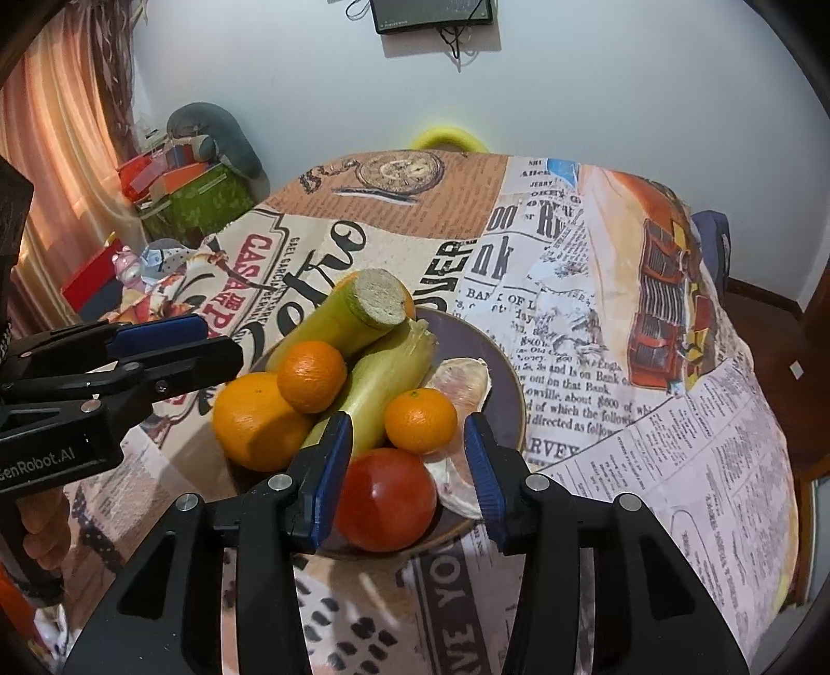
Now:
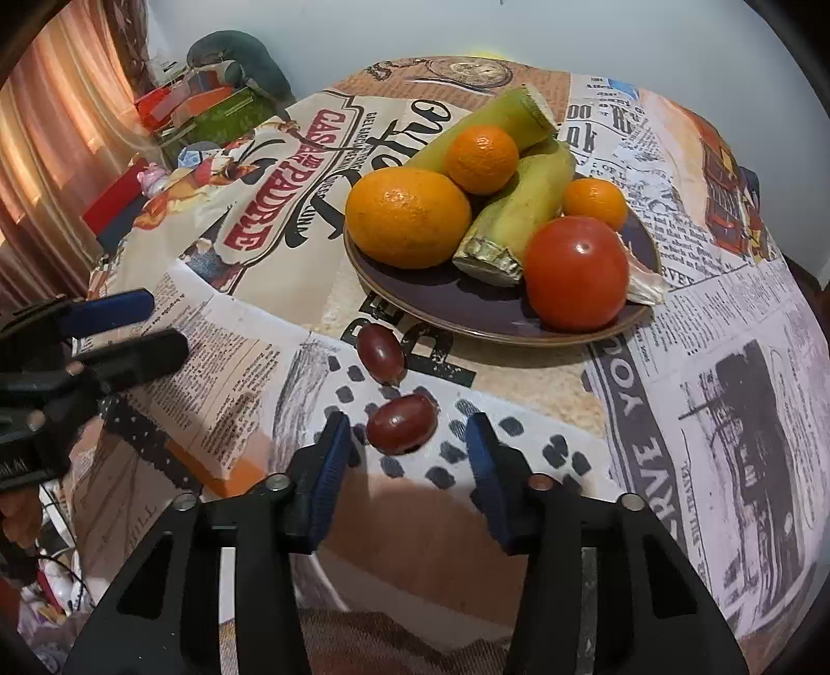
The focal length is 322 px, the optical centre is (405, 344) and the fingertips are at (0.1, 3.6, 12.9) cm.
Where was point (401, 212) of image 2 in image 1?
[244, 435]
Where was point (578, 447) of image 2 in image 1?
[385, 627]
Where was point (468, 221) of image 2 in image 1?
[302, 437]
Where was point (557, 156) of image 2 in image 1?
[402, 348]
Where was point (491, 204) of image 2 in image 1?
[323, 419]
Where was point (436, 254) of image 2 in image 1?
[275, 465]
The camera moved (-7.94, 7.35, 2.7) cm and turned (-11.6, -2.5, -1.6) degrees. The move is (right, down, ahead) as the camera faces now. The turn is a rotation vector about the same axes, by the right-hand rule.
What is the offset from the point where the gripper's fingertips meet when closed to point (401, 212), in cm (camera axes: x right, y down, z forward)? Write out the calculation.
Same point in image 1: (244, 435)
Lens distortion: too large to triangulate
Depth ~ 13.3 cm
Right of the camera ~ -0.2 cm
Down from the camera ~ -5.8 cm
From the fingertips = (right, down, depth) - fingertips = (-0.2, -5.8, 13.3) - (0.1, 3.6, 12.9) = (-0.3, -9.4, 0.4) cm
Between the fingers? no
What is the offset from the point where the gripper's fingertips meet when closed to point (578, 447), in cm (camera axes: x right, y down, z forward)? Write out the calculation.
Same point in image 1: (385, 627)
Lens distortion: too large to triangulate
Depth ~ 11.3 cm
Right of the camera ~ 7.1 cm
Down from the camera ~ 4.2 cm
From the fingertips = (right, down, depth) - fingertips = (7.1, 4.2, 11.3) - (0.1, 3.6, 12.9) = (7.0, 0.6, -1.6) cm
Between the fingers? no
